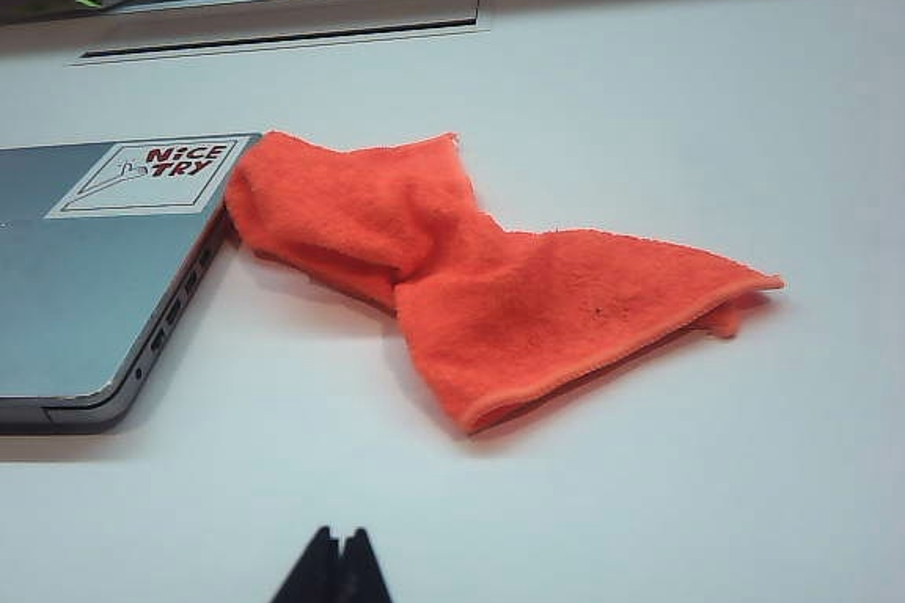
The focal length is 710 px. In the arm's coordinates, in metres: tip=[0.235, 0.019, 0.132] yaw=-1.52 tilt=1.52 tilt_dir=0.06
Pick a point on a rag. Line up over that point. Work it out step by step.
Rag: pixel (464, 266)
Going straight down, the gripper lands: below the picture
Gap right in the picture: about 0.018 m
Gap up in the picture: about 0.190 m
Picture right, in the arm's axes = (cos(yaw), sin(yaw)) = (cos(-1.52), sin(-1.52)) = (0.051, -0.999)
Picture up, in the arm's axes = (-sin(yaw), cos(yaw)) = (0.999, 0.051)
Move = gap right * picture right + gap up * picture up = 0.018 * (0.051, -0.999) + 0.190 * (0.999, 0.051) = (0.191, -0.008) m
Target = tip + move = (0.235, 0.019) + (0.191, -0.008) = (0.426, 0.011) m
Distance to move = sqrt(0.191^2 + (-0.008)^2) = 0.191 m
Lined up before moving (within 0.02 m)? 0.191 >= 0.02, so no
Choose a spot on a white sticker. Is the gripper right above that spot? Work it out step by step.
White sticker: pixel (151, 176)
Going straight down, the gripper lands: below the picture
Gap right in the picture: about -0.158 m
Gap up in the picture: about 0.312 m
Picture right, in the arm's axes = (cos(yaw), sin(yaw)) = (cos(-1.52), sin(-1.52)) = (0.051, -0.999)
Picture up, in the arm's axes = (-sin(yaw), cos(yaw)) = (0.999, 0.051)
Move = gap right * picture right + gap up * picture up = -0.158 * (0.051, -0.999) + 0.312 * (0.999, 0.051) = (0.304, 0.174) m
Target = tip + move = (0.235, 0.019) + (0.304, 0.174) = (0.539, 0.193) m
Distance to move = sqrt(0.304^2 + 0.174^2) = 0.350 m
Lined up (within 0.02 m)? 0.350 >= 0.02, so no
